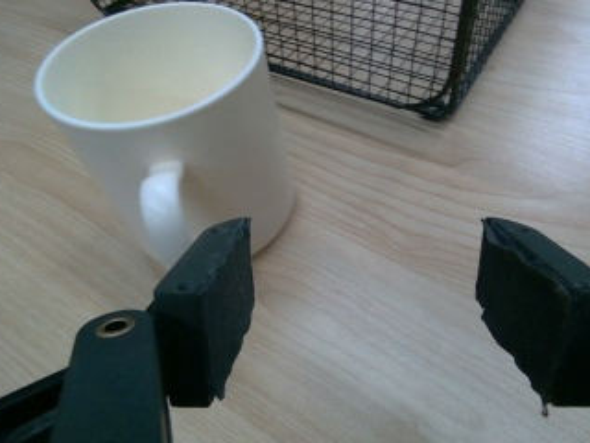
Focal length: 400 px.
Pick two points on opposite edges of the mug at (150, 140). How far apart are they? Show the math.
True size ≈ 7.2 cm
Endpoints: (78, 156), (276, 113)
Size in pixels = √((276 − 78)² + (156 − 113)²) = 203 px
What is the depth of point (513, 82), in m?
0.271
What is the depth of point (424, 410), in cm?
15.2
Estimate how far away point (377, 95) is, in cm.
25.7
